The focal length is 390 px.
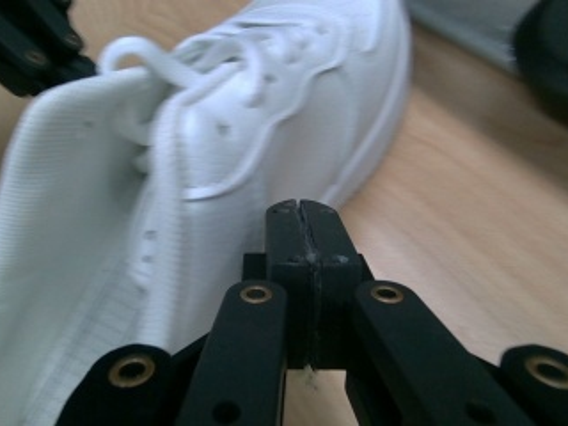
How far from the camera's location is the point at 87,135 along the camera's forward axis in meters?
0.136

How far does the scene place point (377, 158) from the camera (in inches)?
7.52

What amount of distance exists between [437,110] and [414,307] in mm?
161

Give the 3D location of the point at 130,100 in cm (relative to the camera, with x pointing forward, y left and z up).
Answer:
(14.7, 6.0, 4.4)

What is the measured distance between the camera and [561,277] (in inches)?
5.94

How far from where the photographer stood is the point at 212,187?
0.359ft

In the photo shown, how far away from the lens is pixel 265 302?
0.229ft

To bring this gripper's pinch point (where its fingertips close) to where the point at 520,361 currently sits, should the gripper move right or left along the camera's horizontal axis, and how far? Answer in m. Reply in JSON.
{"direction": "right", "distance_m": 0.031}

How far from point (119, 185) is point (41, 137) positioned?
0.046 metres

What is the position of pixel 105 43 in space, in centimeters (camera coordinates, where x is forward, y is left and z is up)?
(29.8, 14.1, 13.4)

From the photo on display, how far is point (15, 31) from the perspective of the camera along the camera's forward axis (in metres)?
0.138

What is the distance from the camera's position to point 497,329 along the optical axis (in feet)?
0.476

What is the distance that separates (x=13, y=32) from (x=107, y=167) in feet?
0.192

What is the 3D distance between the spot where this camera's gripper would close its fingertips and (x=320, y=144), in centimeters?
6.2

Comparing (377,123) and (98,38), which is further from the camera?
(98,38)

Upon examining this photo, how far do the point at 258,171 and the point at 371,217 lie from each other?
0.076 m

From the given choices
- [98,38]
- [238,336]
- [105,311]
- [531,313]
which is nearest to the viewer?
[238,336]

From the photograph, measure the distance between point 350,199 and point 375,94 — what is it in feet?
0.161

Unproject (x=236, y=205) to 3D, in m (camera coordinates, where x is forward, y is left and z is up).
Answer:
(0.113, 0.014, 0.002)

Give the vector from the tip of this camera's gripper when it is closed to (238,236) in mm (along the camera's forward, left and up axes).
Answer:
(7, 18, -1)

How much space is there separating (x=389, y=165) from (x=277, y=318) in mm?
142

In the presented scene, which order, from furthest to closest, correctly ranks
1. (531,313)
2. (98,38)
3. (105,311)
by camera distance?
(98,38), (105,311), (531,313)

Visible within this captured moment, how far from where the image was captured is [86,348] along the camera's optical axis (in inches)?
6.44

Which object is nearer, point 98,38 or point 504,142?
point 504,142

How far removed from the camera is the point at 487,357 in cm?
14.1

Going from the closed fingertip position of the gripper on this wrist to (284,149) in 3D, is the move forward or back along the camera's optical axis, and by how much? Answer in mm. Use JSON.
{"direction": "forward", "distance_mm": 27}

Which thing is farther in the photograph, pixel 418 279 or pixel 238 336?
pixel 418 279
